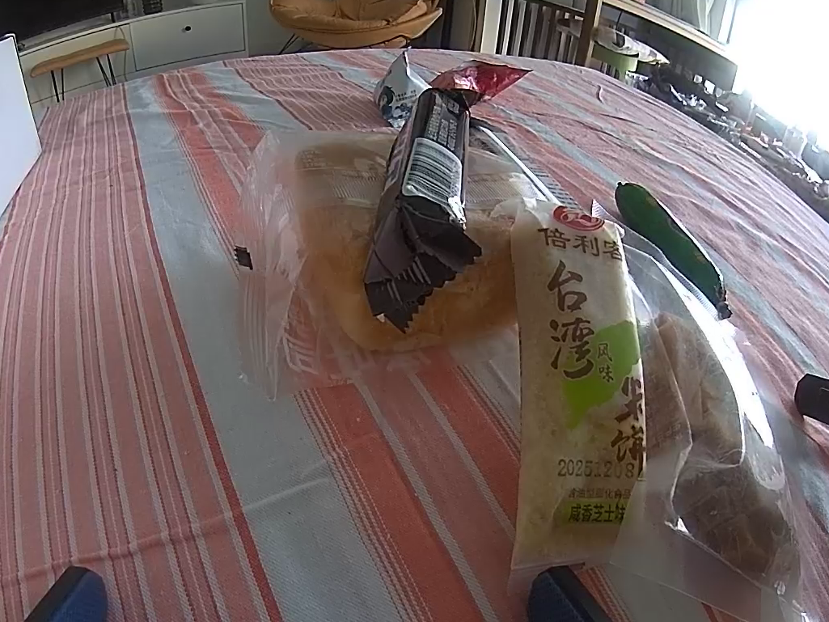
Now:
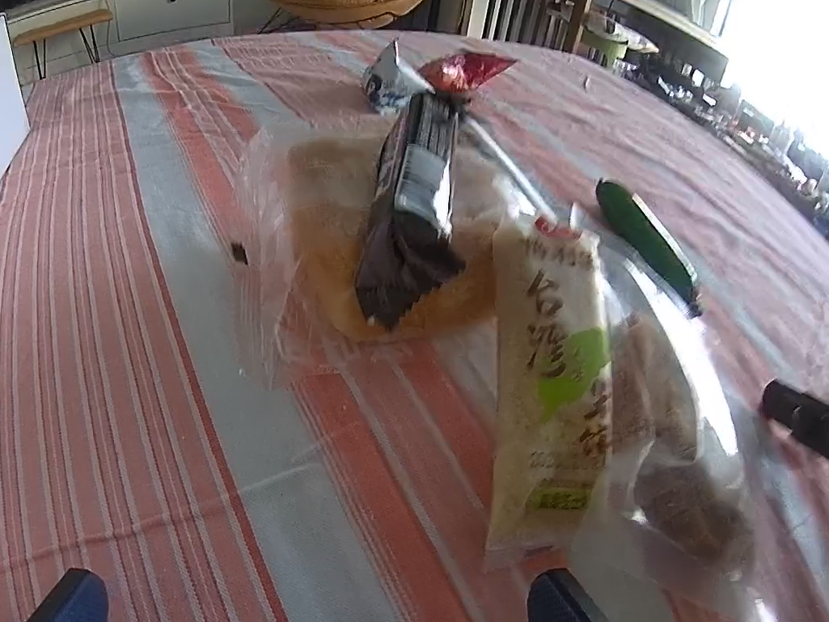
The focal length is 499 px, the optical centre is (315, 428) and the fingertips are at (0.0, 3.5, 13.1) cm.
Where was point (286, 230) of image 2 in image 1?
[292, 230]
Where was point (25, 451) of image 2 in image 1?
[22, 467]
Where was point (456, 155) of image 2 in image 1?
[468, 153]
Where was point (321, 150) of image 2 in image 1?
[329, 153]
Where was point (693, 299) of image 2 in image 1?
[721, 299]
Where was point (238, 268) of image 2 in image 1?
[243, 273]
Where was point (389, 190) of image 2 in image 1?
[397, 180]
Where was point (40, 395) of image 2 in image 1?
[40, 410]
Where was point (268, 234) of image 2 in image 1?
[273, 236]
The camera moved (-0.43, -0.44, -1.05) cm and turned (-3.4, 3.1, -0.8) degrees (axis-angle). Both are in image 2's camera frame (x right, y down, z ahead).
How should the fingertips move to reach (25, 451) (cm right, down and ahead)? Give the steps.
In image 1: (22, 467)
Lens distortion: noticeable, but triangulation still works here
Corrected for the turn = (22, 467) rotated by (3.4, -3.1, 0.8) degrees = (-15, 434)
Shift in x = -15 − 25 = -40 px
Pixels from centre = -15 − 315 = -330 px
Depth = (focal length × move right − pixels from centre × move ahead) / shift = (499 × (-0.43) − (-330) × (-1.05)) / (-40) = (-214.57 − 346.5) / (-40) = -561.07 / (-40) = 14.0 cm
Right of the camera ≈ -9.3 cm
Down from the camera ≈ 0.8 cm
Offset = (right, down, depth) − fingertips = (-9.3, 0.8, 14.0) − (0.0, 3.5, 13.1) = (-9.3, -2.7, 0.9) cm
Is that point where the fingertips would close? no
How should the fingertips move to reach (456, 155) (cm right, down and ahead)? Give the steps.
In image 1: (468, 153)
Lens distortion: noticeable, but triangulation still works here
Corrected for the turn = (468, 153) rotated by (3.4, -3.1, 0.8) degrees = (448, 120)
Shift in y = 120 − 155 = -35 px
Pixels from centre = 120 − 428 = -308 px
Depth = (focal length × move down − pixels from centre × move ahead) / shift = (499 × (-0.44) − (-308) × (-1.05)) / (-35) = (-219.56 − 323.4) / (-35) = -542.96 / (-35) = 15.5 cm
Right of the camera ≈ 5.1 cm
Down from the camera ≈ -9.8 cm
Offset = (right, down, depth) − fingertips = (5.1, -9.8, 15.5) − (0.0, 3.5, 13.1) = (5.1, -13.3, 2.4) cm
Is that point where the fingertips would close? no
